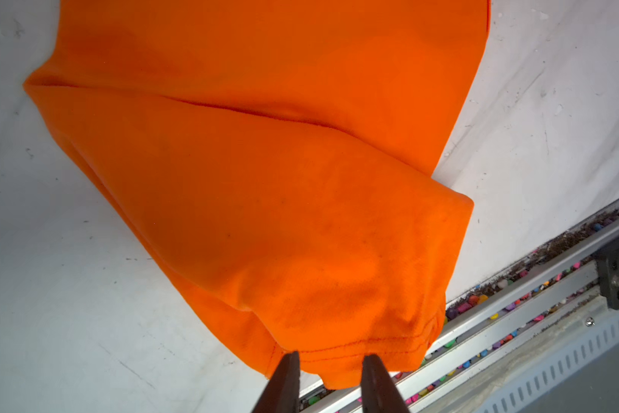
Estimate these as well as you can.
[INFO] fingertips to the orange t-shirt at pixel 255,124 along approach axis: 10.7 cm.
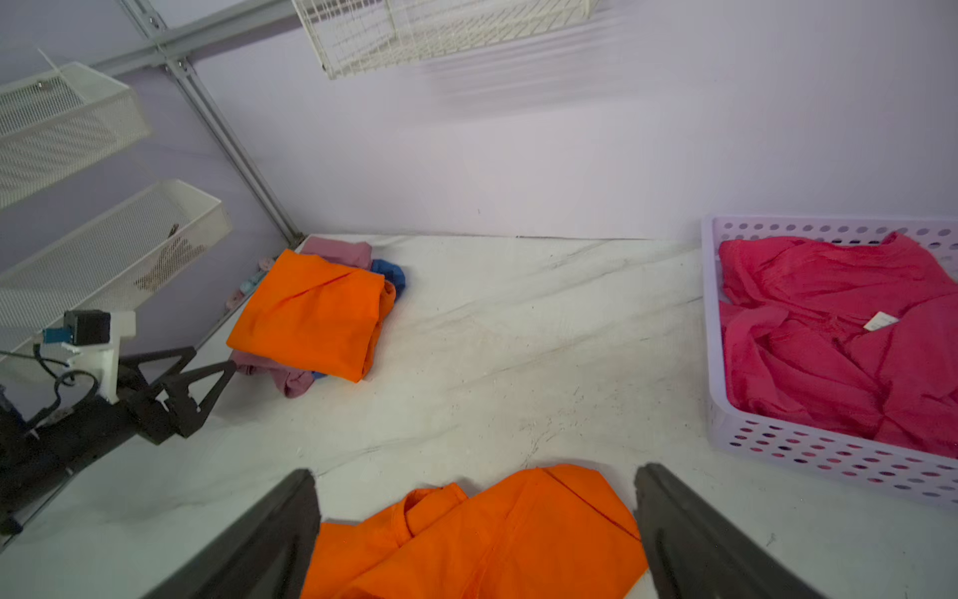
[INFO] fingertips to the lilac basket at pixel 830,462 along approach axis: 11.6 cm.
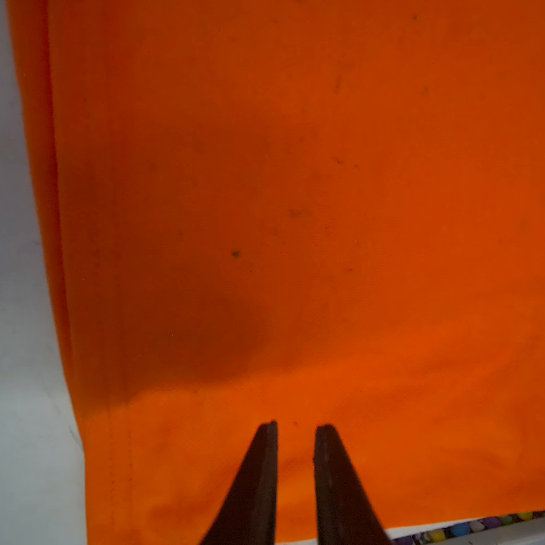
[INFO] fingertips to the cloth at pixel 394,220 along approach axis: 5.3 cm.
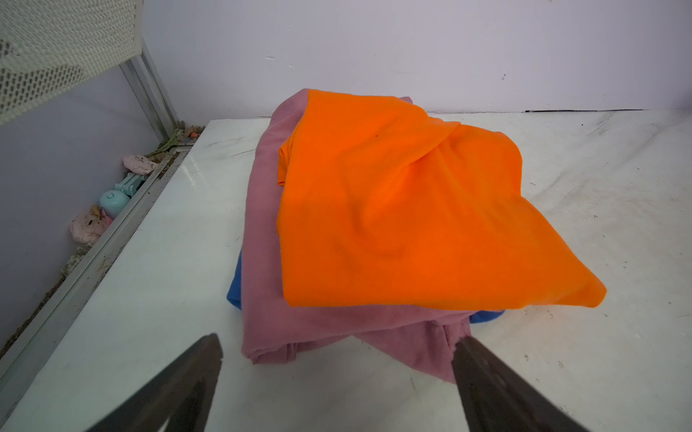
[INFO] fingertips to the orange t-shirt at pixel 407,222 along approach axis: 5.9 cm.
